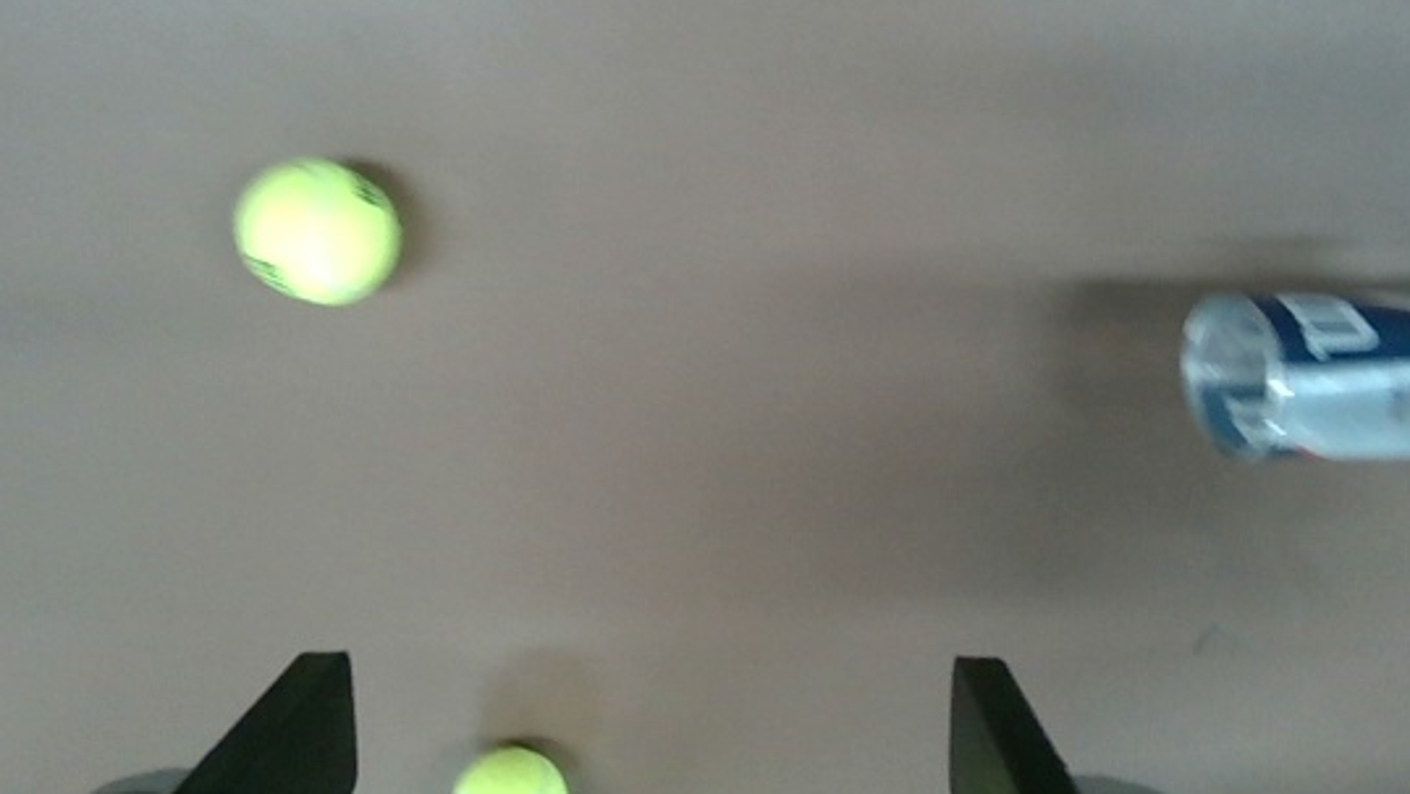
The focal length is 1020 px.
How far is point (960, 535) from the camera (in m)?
0.575
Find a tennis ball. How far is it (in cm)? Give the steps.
Location: (315, 226)
Endpoints: (242, 194), (392, 269)
Span in the image = √((392 - 242)² + (269 - 194)²) = 168 px
Actual span ≈ 7.5 cm
Distance from the camera = focal length × actual span / span in the image = 1020 × 7.5 / 168 = 45.5 cm
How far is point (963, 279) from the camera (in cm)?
52.7
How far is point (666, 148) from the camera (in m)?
0.507
